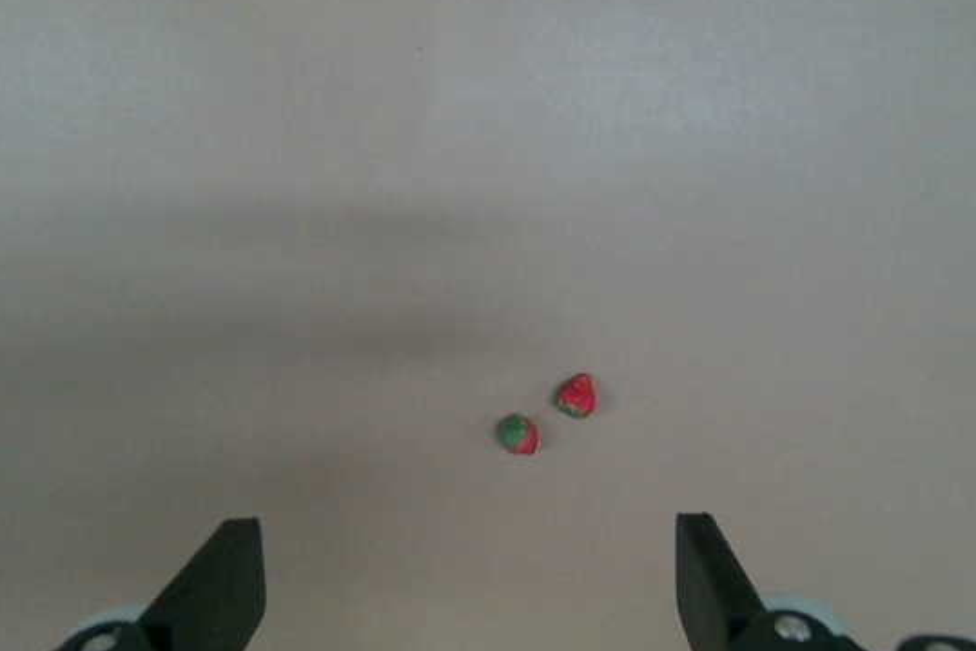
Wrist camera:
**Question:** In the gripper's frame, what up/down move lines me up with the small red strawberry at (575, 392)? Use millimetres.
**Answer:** down 98

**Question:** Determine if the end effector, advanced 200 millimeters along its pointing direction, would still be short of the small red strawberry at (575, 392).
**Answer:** Yes.

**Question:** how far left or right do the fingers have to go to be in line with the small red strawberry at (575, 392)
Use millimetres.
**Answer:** right 64

